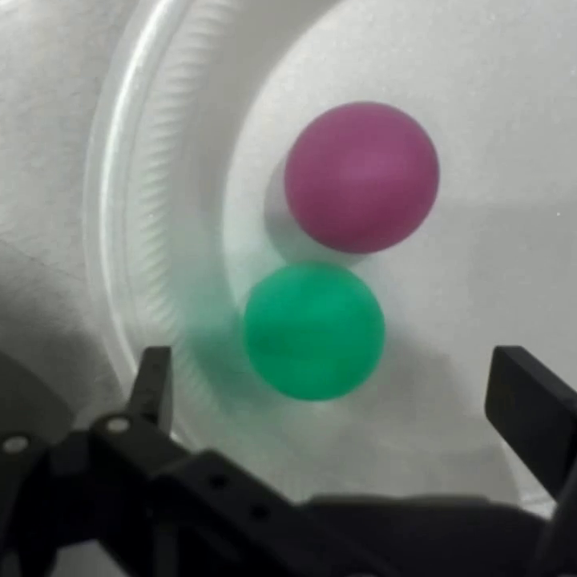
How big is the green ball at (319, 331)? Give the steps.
Real size: about 4.0 cm
Opposite edges: (244, 331), (384, 331)
Apparent size = 384 - 244 = 140 px
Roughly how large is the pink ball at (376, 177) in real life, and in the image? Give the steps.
Real size: about 4.0 cm
Opposite edges: (284, 177), (438, 177)
Apparent size = 438 - 284 = 154 px
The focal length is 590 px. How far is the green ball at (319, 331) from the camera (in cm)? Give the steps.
Depth = focal length * real size / apparent size = 590 * 4.0 / 140 = 16.9 cm
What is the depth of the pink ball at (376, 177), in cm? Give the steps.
Depth = focal length * real size / apparent size = 590 * 4.0 / 154 = 15.3 cm
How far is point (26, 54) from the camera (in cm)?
17.1
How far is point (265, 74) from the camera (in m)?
0.170
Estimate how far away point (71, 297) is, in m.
0.191
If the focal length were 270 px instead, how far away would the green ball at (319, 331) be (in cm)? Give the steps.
Depth = focal length * real size / apparent size = 270 * 4.0 / 140 = 7.7 cm
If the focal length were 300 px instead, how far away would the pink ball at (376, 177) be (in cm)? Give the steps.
Depth = focal length * real size / apparent size = 300 * 4.0 / 154 = 7.8 cm
